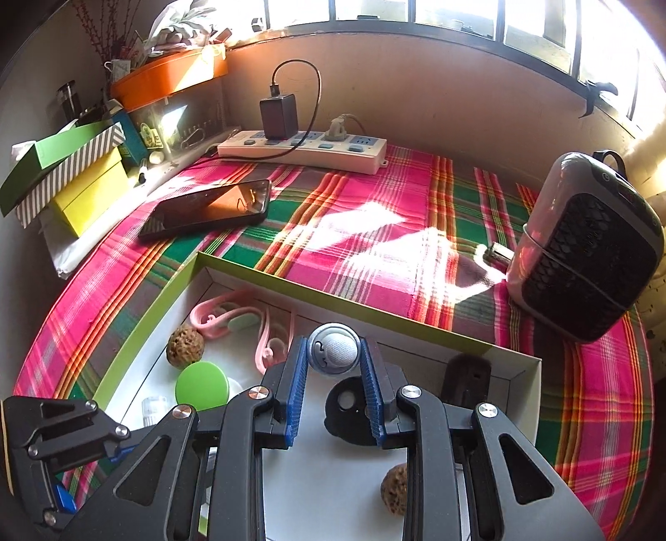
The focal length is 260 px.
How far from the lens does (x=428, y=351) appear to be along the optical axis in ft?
0.466

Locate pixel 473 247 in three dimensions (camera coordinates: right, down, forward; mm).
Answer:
(133, -30, 214)

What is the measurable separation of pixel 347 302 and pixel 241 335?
78 mm

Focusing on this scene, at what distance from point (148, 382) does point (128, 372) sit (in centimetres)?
2.0

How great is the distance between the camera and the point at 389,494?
0.087 m

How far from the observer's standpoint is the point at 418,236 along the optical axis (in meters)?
0.222

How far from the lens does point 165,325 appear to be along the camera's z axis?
15.2 centimetres

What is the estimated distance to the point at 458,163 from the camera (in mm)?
332

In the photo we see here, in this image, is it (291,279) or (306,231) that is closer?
(291,279)

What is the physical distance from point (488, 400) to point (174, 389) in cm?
20.5

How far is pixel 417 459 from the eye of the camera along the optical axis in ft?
0.168

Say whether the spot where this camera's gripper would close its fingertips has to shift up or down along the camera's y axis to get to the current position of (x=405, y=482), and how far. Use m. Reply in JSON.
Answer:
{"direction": "down", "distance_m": 0.056}

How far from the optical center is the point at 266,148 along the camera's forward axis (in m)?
0.317

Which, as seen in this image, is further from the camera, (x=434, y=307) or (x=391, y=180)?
(x=391, y=180)

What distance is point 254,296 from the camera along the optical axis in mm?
176

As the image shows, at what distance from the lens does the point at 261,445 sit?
66 mm

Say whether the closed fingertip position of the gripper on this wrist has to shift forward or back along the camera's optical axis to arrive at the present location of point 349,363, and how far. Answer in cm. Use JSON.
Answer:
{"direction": "back", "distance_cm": 2.6}

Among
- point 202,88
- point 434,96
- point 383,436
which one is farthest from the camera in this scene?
point 202,88

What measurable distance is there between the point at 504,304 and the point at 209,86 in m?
0.601

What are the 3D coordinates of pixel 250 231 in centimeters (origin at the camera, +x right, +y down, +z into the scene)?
(-7.7, -4.6, 23.4)

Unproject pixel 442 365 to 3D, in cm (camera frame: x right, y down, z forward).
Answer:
(7.0, 5.4, 14.5)

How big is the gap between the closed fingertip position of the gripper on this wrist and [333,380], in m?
0.028

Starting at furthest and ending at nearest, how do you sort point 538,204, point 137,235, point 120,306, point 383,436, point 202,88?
point 202,88 → point 137,235 → point 120,306 → point 538,204 → point 383,436

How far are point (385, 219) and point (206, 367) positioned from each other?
197 millimetres

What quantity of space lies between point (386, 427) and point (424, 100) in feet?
1.426

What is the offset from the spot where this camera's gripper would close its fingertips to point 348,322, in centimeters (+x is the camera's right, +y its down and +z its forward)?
(0.9, -1.1, 2.4)

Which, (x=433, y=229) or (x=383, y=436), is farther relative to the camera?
(x=433, y=229)
